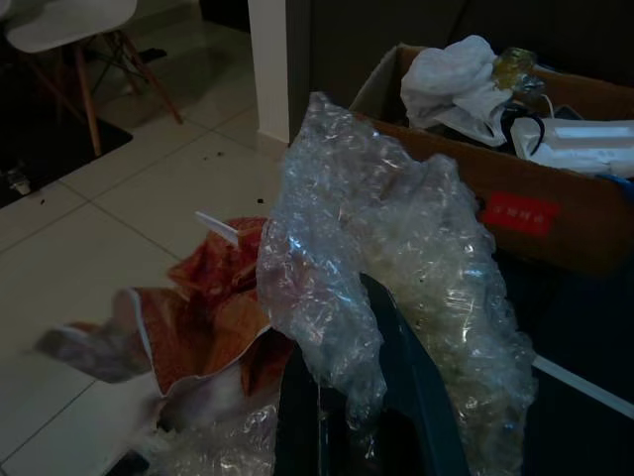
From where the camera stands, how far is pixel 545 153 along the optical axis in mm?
539

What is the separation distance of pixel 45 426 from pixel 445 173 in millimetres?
996

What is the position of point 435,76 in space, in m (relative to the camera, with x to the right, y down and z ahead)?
(0.160, -0.213, 0.537)

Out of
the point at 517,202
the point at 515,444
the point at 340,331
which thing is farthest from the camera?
the point at 517,202

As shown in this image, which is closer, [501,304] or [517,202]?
[501,304]

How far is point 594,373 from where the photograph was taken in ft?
2.900

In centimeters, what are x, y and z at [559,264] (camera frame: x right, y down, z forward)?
(35.7, 4.3, 58.6)

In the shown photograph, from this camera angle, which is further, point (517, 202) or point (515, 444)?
point (517, 202)

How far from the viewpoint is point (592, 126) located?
552mm

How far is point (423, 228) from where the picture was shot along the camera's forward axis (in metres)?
0.116

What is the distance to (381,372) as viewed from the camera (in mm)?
70

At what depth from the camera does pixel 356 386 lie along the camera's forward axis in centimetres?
6.7

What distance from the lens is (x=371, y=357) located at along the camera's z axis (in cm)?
6.9

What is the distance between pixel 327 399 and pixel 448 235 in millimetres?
64

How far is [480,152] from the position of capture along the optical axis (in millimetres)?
515

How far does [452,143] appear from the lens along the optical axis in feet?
1.714

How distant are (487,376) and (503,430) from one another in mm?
12

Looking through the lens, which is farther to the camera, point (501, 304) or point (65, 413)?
point (65, 413)

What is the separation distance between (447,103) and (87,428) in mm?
900

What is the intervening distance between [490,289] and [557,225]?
0.521 metres

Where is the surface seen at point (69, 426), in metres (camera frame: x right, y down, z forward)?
(-0.504, 0.392, 0.815)

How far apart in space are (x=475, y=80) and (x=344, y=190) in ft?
1.678

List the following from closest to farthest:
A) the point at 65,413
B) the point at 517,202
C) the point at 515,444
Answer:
1. the point at 515,444
2. the point at 517,202
3. the point at 65,413
